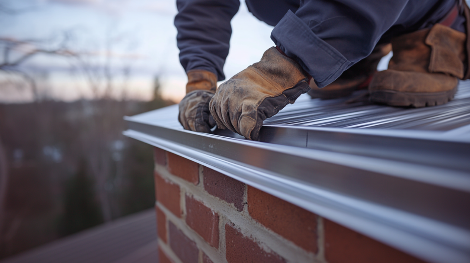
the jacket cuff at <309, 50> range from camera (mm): 443
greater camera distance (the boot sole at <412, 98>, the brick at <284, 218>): boot sole
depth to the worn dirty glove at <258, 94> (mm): 457
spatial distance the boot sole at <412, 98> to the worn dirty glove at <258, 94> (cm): 43.1
